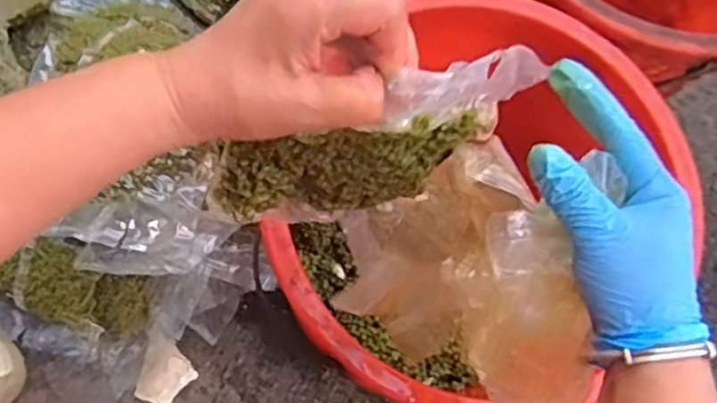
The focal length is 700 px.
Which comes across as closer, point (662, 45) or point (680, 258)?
point (680, 258)

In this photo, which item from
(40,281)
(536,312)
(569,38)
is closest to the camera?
(536,312)

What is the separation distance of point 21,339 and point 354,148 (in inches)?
21.36

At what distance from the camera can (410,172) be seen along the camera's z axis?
435 mm

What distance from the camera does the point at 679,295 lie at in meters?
0.346

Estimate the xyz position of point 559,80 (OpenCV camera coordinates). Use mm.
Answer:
(106, -64, 389)

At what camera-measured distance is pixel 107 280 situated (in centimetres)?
72.8

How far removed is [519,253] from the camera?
0.378 metres

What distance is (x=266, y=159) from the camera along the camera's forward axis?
404 mm

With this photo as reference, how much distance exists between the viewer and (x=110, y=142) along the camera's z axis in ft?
0.990

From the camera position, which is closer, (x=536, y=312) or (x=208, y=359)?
(x=536, y=312)

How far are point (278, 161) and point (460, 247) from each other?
136mm

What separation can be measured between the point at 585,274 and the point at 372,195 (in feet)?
0.467

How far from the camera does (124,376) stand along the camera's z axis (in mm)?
769

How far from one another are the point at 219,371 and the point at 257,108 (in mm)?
555

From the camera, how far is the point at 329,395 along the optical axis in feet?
2.674

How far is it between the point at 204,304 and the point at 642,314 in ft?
1.692

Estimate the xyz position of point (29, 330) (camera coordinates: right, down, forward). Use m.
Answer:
(-0.369, 0.145, 0.755)

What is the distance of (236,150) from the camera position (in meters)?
0.403

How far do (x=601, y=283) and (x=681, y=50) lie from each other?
14.15 inches

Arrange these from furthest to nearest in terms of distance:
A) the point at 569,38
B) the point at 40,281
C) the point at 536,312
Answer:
the point at 40,281, the point at 569,38, the point at 536,312

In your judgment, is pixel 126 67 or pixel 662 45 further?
pixel 662 45

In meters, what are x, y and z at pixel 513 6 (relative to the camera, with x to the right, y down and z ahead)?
(0.130, -0.165, 0.619)
